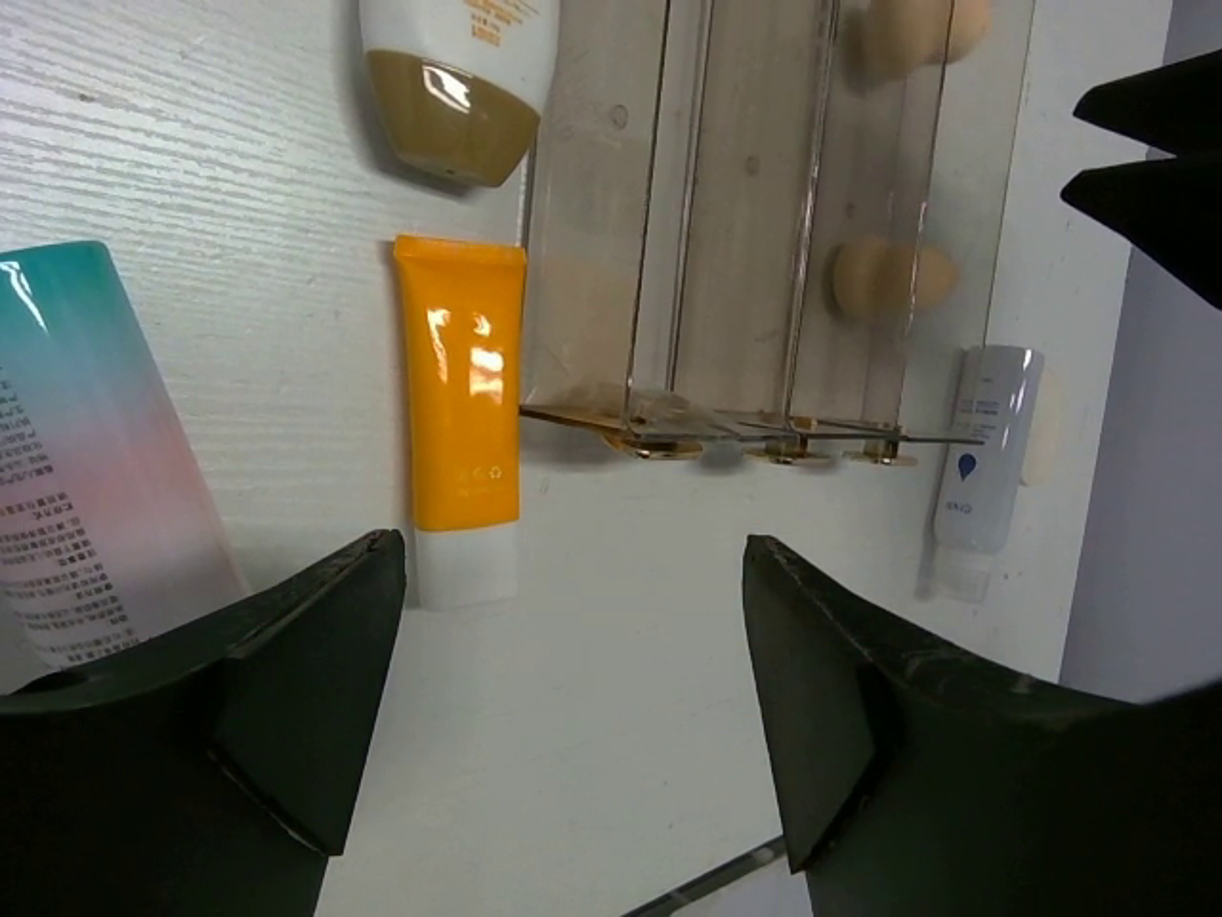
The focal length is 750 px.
If x were measured leftward from the right edge, which of the white bottle near (x=999, y=386) and the image centre would have the higher x, the object or the centre? The centre
For someone standing behind the camera and facing the same way, is the gradient tube near (x=117, y=554) to their left or right of the white bottle near (x=999, y=386)? Left
If the gradient tube near (x=117, y=554) were knocked straight sideways toward the closer of the photo's left and right edges, which edge would it head for, right or left? Left
Were the photo printed and hung upside down on a wall, which of the white bottle near (x=999, y=386) or the gradient tube near (x=117, y=554) would be seen nearer the floor? The white bottle
To focus on the gradient tube near (x=117, y=554) instead of the white bottle near (x=999, y=386), should a photographer set the lens nearer or farther? Nearer
To focus on the gradient tube near (x=117, y=554) instead of the white bottle near (x=999, y=386), should a photographer set the lens nearer or farther? Nearer
